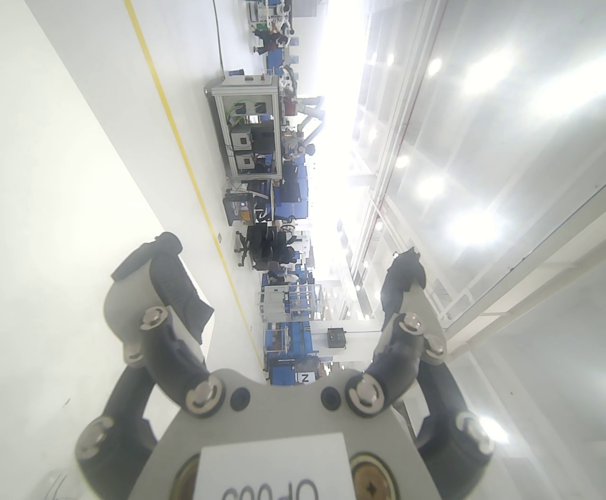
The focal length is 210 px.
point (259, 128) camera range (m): 3.20
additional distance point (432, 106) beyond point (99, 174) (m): 4.37
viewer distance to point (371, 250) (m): 7.65
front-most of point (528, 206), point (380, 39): point (528, 206)
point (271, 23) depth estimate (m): 4.70
